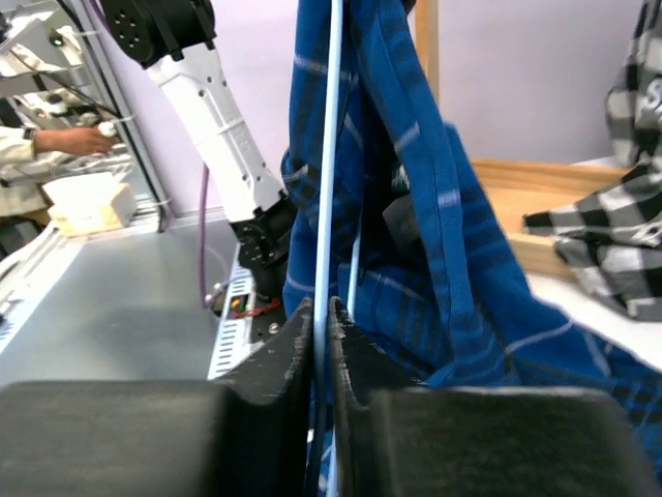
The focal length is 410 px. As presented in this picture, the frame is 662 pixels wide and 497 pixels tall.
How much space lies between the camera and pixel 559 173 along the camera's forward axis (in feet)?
2.19

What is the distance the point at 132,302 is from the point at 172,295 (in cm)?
6.5

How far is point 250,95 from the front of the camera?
0.73 meters

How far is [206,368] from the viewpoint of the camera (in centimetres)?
50.5

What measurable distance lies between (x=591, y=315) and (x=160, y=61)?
55.7 centimetres

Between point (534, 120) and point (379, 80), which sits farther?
point (534, 120)

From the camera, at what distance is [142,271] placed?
0.71 meters

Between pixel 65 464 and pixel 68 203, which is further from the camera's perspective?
pixel 68 203

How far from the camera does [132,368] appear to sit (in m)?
0.53

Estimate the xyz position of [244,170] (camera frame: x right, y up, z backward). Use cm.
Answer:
(-10.0, 9.5, -47.2)

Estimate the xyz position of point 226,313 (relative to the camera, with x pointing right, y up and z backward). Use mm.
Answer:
(-151, -88, -584)

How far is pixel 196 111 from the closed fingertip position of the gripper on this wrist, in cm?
36.8

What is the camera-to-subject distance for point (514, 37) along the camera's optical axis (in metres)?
0.70

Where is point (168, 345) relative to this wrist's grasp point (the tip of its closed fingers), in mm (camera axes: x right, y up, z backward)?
(-218, -107, -400)

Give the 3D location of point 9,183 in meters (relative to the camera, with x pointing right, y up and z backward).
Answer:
(-0.950, 0.201, -1.185)

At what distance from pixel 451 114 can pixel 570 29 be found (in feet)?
0.77

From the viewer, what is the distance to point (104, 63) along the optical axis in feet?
2.18

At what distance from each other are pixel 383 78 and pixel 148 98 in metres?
0.69

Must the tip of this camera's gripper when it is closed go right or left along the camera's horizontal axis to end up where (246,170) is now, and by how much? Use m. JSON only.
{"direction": "left", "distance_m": 0.095}

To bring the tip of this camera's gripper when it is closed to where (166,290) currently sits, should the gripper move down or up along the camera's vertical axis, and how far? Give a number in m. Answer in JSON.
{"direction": "down", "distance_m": 0.042}

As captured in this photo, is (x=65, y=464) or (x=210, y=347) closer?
(x=65, y=464)

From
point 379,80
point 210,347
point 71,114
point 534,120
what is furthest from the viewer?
point 71,114

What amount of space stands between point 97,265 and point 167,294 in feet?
0.69

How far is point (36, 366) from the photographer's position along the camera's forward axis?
0.56 m

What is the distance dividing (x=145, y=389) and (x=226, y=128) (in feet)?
1.48

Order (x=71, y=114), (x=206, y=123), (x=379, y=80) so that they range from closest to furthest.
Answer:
(x=379, y=80) → (x=206, y=123) → (x=71, y=114)

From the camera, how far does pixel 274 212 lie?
0.51m
